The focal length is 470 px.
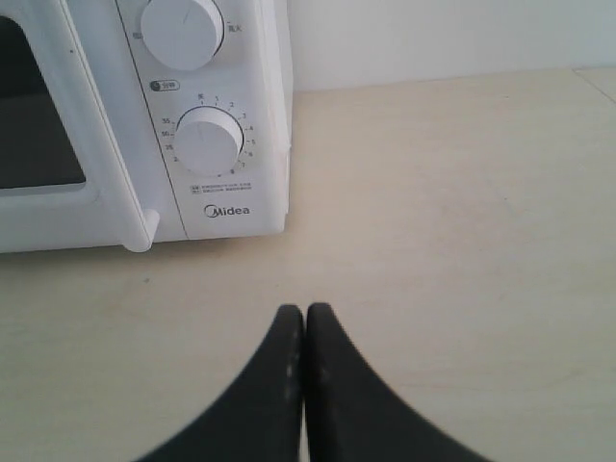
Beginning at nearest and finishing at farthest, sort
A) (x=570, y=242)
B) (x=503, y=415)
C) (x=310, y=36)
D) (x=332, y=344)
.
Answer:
(x=332, y=344) < (x=503, y=415) < (x=570, y=242) < (x=310, y=36)

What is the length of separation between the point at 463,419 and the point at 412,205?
207 mm

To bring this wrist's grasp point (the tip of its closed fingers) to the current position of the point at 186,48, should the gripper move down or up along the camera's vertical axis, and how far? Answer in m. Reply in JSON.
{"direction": "up", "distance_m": 0.128}

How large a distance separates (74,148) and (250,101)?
4.90 inches

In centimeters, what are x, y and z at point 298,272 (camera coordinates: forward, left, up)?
(37.8, 0.6, -4.9)

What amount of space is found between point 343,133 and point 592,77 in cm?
34.7

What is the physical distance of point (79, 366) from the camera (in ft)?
1.06

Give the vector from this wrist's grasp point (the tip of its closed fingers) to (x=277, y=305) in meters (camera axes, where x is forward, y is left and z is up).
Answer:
(0.231, 0.021, -0.038)

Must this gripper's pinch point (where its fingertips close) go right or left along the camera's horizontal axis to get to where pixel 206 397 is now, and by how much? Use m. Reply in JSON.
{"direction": "left", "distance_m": 0.061}

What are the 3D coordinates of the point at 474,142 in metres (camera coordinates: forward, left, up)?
(0.517, -0.182, 0.074)

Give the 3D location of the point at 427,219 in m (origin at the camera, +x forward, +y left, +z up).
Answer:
(0.418, -0.107, -0.008)

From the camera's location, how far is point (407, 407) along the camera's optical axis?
73mm

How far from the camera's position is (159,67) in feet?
0.99

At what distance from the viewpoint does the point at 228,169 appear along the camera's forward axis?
333mm

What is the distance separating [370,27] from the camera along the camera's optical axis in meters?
0.61

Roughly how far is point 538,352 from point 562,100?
39.2 cm

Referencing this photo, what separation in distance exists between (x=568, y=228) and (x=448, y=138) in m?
0.18

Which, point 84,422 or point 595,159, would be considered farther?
point 595,159

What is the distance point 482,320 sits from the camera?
1.067 ft

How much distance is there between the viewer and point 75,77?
0.27m

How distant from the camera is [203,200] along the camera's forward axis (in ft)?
1.19

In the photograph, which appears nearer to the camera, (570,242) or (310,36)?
(570,242)

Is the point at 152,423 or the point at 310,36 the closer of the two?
the point at 152,423

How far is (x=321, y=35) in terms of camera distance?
62.0 cm

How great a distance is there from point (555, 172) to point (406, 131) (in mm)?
164

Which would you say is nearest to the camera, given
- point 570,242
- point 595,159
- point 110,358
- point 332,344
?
point 332,344

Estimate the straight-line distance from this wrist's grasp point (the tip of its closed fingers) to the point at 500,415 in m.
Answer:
0.20
